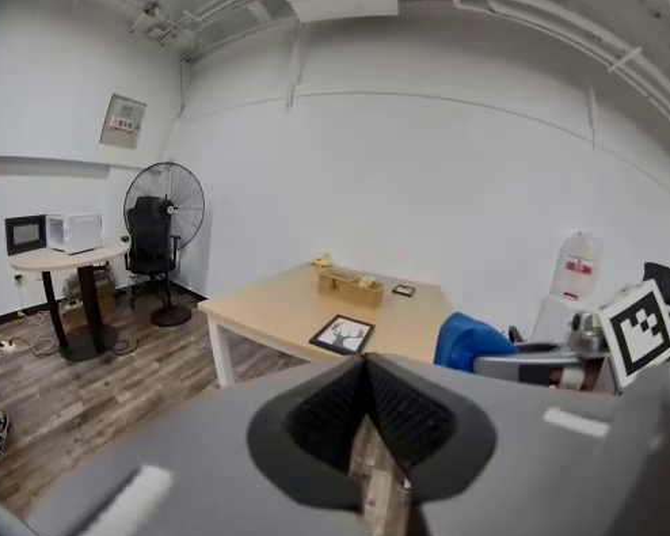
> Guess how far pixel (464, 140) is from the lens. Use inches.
Around 42.8 in
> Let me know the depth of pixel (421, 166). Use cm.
Around 123.2 cm
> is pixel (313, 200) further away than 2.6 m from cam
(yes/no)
No
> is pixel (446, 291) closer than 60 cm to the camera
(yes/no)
No
